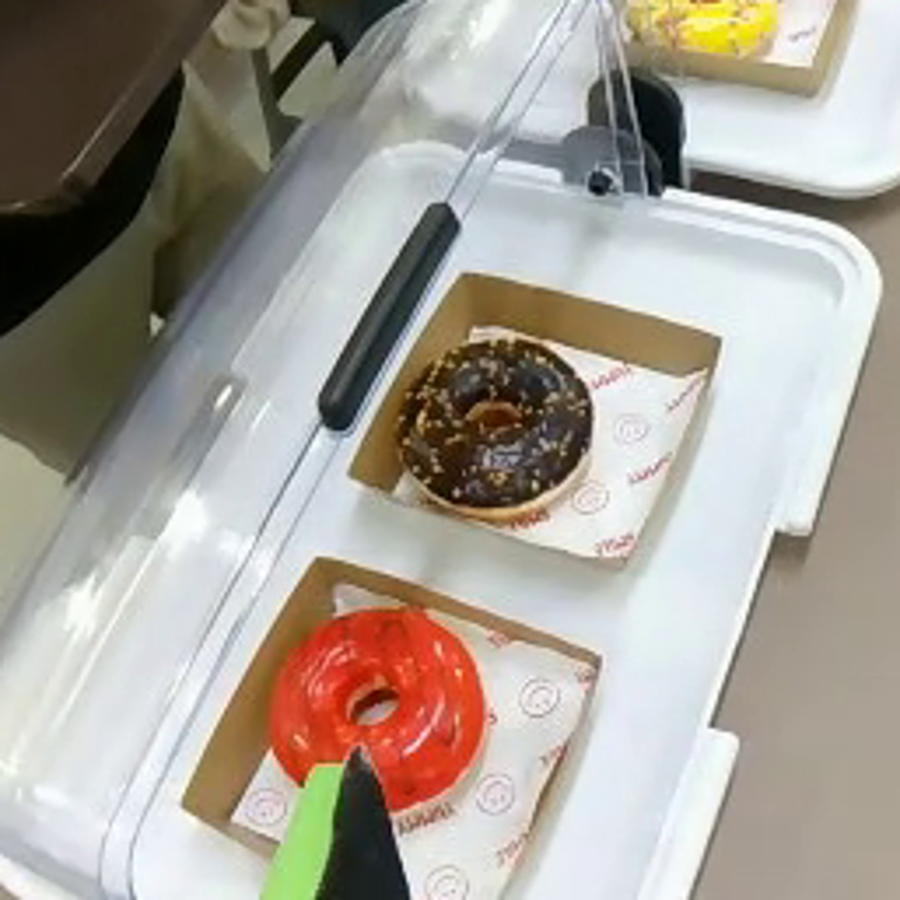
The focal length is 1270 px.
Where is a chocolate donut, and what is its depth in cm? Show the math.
Location: (495, 428)
Edges: (400, 427), (590, 427)
Size in the image = 590 - 400 = 190 px
True size ≈ 8.9 cm
Distance = focal length · true size / size in the image = 1270 · 8.9 / 190 = 59.5 cm
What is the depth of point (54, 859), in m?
0.35
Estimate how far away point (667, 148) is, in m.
0.67
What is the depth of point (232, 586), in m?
0.39
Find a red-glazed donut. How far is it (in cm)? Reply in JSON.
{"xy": [379, 656], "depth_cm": 52.0}
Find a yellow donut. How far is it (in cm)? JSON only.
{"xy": [712, 1], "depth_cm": 76.2}
